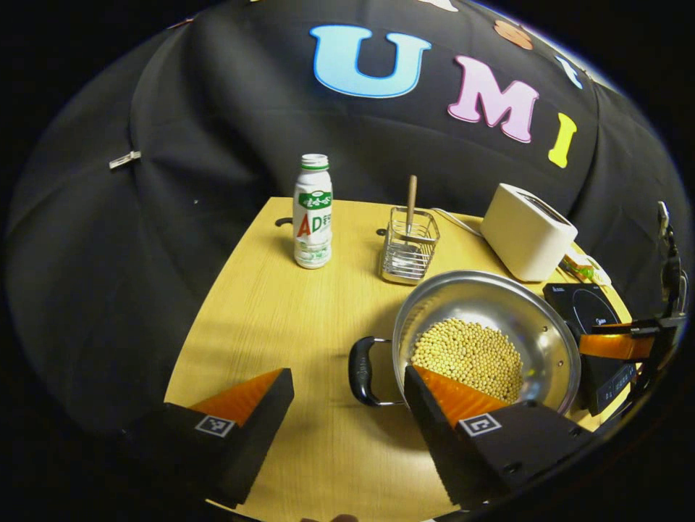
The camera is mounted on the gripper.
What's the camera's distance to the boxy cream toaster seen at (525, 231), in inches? 14.7 inches
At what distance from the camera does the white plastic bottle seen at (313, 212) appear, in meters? 0.316 meters
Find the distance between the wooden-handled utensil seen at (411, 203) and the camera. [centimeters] 38.0 centimeters
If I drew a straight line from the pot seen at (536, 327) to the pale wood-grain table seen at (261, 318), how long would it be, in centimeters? 39.6 centimeters
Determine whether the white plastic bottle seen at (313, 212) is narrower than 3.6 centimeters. no
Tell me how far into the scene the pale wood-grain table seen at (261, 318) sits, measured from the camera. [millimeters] 290 millimeters
